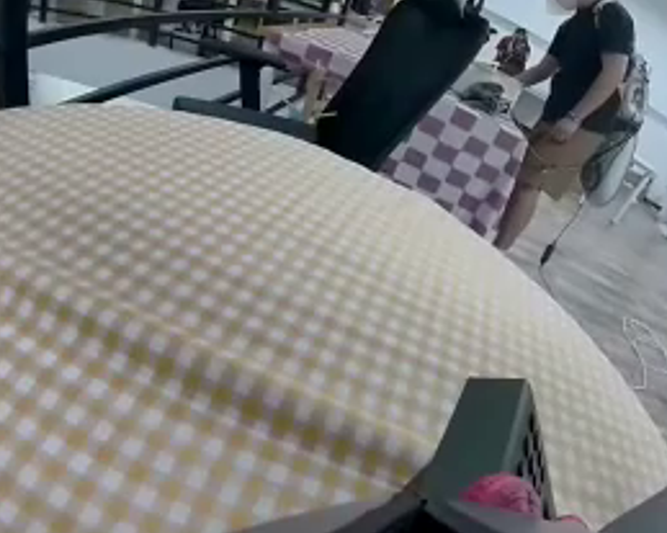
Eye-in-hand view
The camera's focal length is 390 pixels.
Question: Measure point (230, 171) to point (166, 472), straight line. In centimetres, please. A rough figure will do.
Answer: 36 cm

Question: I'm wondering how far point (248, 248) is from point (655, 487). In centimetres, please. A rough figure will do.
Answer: 47 cm

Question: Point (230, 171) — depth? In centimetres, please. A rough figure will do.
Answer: 48 cm

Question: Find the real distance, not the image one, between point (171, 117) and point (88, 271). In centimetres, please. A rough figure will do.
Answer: 33 cm

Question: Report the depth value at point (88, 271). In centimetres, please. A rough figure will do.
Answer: 31 cm

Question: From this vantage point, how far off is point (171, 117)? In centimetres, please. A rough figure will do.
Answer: 55 cm

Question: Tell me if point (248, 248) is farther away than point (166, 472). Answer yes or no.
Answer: yes

